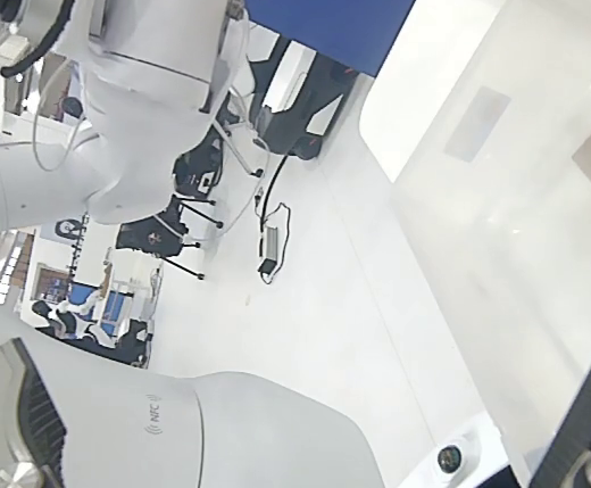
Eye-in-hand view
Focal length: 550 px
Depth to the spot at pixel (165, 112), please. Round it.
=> 40 centimetres
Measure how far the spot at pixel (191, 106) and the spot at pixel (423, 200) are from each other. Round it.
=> 21 centimetres
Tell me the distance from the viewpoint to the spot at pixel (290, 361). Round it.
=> 244 centimetres
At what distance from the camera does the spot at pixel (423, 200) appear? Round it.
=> 48 centimetres
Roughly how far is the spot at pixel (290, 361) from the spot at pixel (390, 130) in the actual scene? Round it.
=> 187 centimetres
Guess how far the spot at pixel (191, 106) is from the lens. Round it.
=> 39 centimetres
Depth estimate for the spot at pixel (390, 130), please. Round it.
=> 70 centimetres
